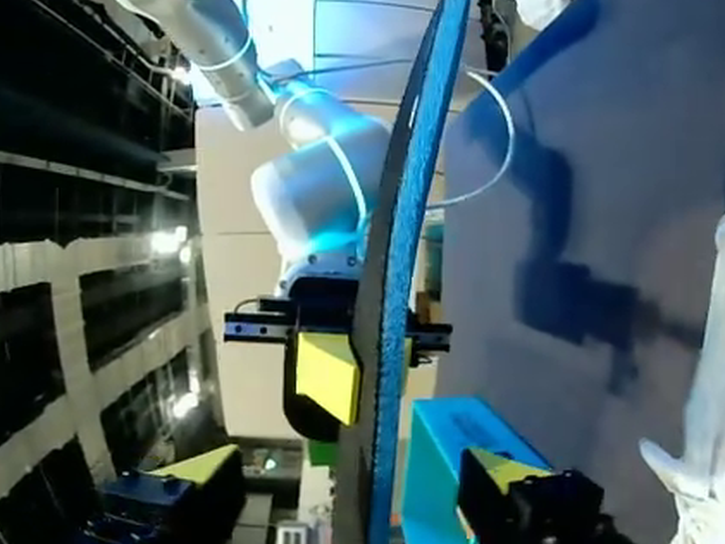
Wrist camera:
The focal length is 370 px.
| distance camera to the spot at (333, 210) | 36.0 cm |
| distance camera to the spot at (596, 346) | 35.3 cm |
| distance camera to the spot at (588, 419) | 34.6 cm |
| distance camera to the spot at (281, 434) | 252.7 cm |
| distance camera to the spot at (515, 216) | 57.5 cm |
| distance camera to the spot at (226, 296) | 229.0 cm |
